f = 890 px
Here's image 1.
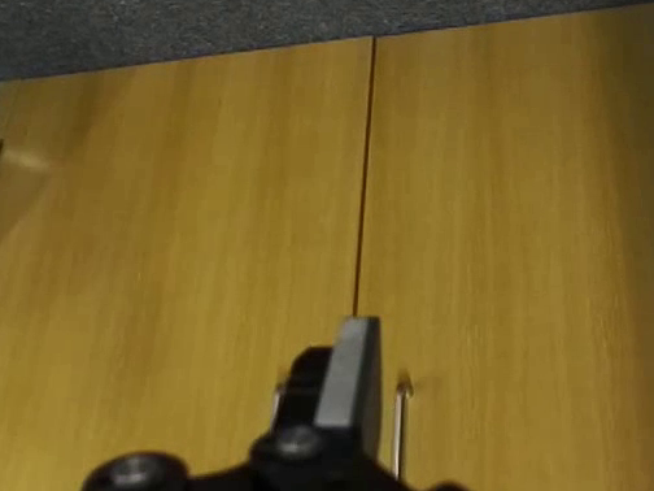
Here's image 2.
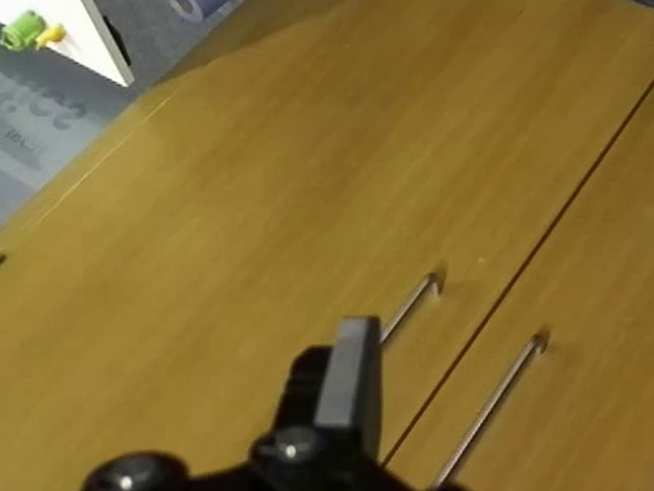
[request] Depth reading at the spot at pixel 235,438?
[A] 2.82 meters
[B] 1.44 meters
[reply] [B] 1.44 meters
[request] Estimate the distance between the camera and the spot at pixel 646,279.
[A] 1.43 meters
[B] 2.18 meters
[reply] [A] 1.43 meters
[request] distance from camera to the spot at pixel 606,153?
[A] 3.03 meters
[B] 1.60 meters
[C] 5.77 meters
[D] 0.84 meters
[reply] [B] 1.60 meters
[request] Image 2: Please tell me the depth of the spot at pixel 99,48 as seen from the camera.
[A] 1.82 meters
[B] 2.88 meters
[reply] [A] 1.82 meters
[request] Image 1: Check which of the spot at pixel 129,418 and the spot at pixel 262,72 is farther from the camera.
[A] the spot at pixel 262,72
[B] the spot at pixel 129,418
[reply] [A] the spot at pixel 262,72
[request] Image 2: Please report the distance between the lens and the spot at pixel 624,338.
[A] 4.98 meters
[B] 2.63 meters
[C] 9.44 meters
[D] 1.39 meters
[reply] [D] 1.39 meters
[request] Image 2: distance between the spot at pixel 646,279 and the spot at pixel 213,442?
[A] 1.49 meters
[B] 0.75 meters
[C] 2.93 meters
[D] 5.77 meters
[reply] [B] 0.75 meters
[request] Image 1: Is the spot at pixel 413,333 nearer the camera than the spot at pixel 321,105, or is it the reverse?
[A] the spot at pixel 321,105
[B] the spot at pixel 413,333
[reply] [B] the spot at pixel 413,333
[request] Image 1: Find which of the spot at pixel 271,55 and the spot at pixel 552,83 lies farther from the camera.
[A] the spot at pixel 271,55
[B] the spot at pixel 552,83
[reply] [A] the spot at pixel 271,55
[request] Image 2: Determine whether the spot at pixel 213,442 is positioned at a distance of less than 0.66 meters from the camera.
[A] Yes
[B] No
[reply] [B] No
